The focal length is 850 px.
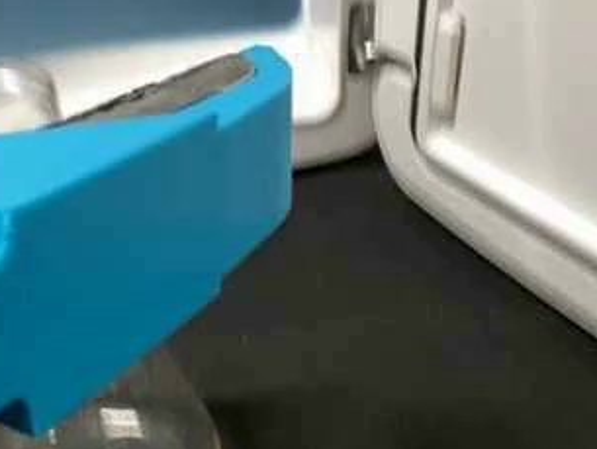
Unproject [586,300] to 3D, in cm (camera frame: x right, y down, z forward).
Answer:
(9.7, 2.6, 29.7)

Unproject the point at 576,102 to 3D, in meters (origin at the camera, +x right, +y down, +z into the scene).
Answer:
(0.088, -0.038, 0.278)

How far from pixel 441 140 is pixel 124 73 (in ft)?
0.545

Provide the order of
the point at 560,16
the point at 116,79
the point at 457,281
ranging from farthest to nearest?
the point at 116,79 → the point at 457,281 → the point at 560,16

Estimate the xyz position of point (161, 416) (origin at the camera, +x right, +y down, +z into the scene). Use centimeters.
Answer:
(-3.9, 5.5, 24.1)

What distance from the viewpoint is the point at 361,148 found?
39.2cm

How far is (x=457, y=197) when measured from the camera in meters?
0.336

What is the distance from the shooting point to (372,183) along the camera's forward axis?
1.270ft

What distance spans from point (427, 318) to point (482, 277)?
0.106 ft

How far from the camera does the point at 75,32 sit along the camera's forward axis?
0.455 metres

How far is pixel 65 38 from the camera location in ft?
1.479

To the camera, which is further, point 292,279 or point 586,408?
point 292,279

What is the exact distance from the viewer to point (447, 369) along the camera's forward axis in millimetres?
296

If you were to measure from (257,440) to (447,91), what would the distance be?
14.5cm

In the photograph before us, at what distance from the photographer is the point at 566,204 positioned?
296mm

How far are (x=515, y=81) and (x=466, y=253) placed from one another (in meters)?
0.078

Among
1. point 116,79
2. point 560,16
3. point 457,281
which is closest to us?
point 560,16

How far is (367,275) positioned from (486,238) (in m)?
0.047

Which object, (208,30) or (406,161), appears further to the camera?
(208,30)

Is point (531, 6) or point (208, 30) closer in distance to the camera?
point (531, 6)

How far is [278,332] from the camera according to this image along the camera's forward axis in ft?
1.022

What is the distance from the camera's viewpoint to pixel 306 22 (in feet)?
1.378

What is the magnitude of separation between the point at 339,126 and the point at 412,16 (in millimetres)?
71
